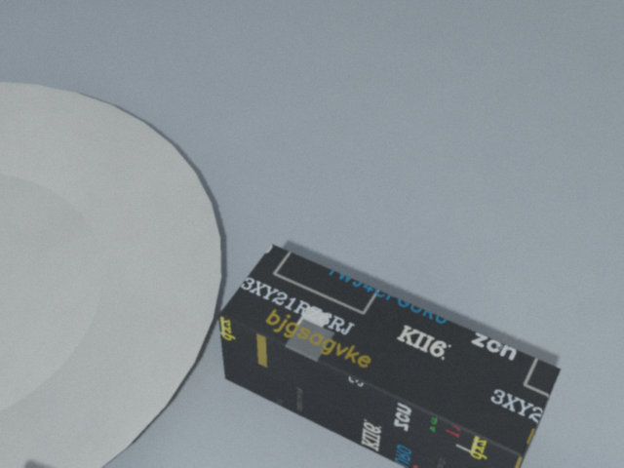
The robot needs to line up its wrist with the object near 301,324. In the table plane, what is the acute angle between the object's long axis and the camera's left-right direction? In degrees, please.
~29 degrees
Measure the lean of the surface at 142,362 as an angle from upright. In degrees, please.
~78 degrees
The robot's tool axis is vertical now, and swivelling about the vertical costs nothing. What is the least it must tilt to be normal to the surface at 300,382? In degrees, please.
~90 degrees
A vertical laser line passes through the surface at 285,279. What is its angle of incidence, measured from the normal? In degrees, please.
~0 degrees
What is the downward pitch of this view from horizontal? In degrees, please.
~49 degrees
